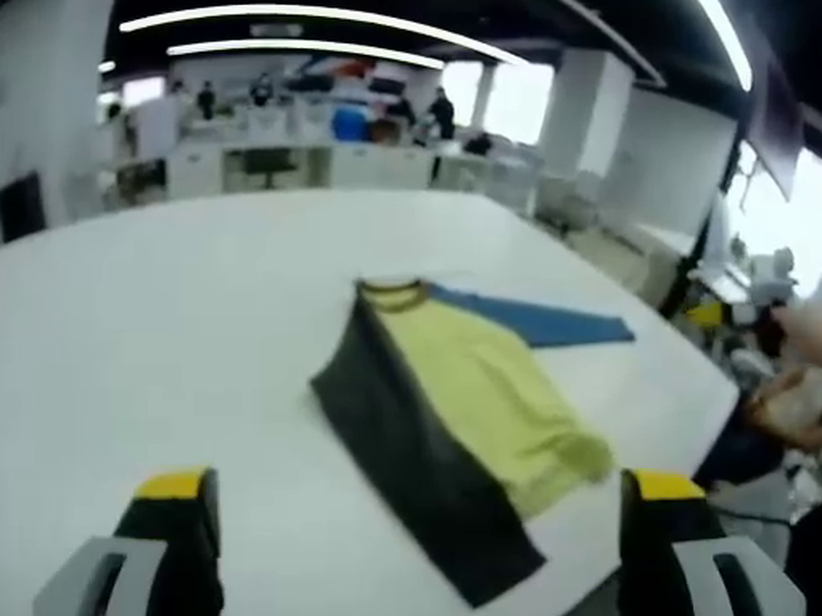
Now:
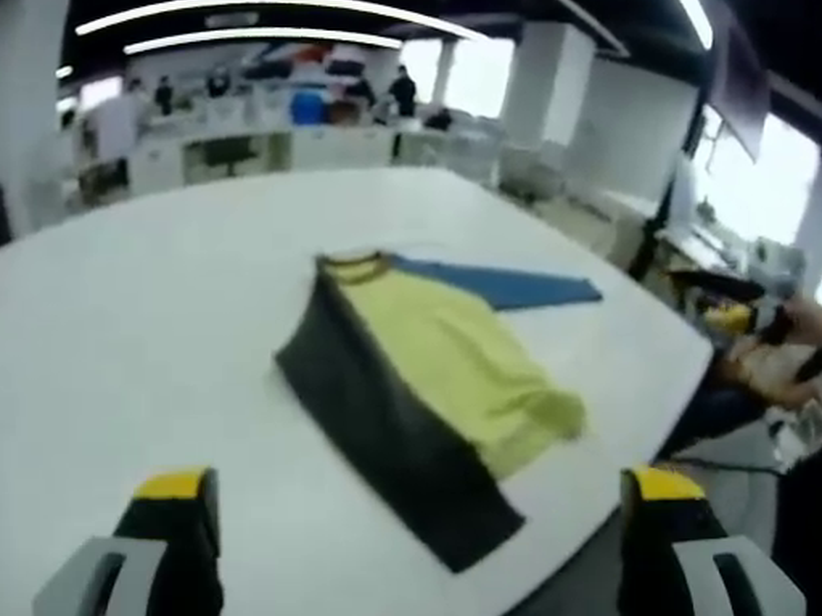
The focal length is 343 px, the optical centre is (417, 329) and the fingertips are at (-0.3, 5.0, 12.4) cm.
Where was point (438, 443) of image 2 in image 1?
[466, 478]
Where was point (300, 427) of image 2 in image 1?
[332, 455]
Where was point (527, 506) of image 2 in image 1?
[549, 547]
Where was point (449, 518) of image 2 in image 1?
[473, 556]
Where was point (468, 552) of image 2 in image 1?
[489, 588]
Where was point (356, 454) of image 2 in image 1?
[387, 488]
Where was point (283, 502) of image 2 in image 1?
[309, 528]
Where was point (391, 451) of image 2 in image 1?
[422, 487]
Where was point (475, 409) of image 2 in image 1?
[507, 448]
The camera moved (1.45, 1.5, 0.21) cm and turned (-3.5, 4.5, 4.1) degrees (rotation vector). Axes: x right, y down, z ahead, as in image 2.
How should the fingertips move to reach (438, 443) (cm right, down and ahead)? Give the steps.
Match in image 1: (466, 478)
Lens distortion: too large to triangulate
Depth ≈ 31.3 cm
Right of the camera ≈ 2.0 cm
Down from the camera ≈ 10.8 cm
From the fingertips = (right, down, depth) - fingertips = (2.0, 10.8, 31.3) - (-0.3, 5.0, 12.4) = (2.3, 5.8, 18.9) cm
Between the fingers? no
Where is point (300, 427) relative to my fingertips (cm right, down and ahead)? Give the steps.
Match in image 1: (332, 455)
Lens distortion: too large to triangulate
Depth ≈ 31.9 cm
Right of the camera ≈ -11.7 cm
Down from the camera ≈ 9.7 cm
From the fingertips = (right, down, depth) - fingertips = (-11.7, 9.7, 31.9) - (-0.3, 5.0, 12.4) = (-11.4, 4.7, 19.5) cm
Between the fingers? no
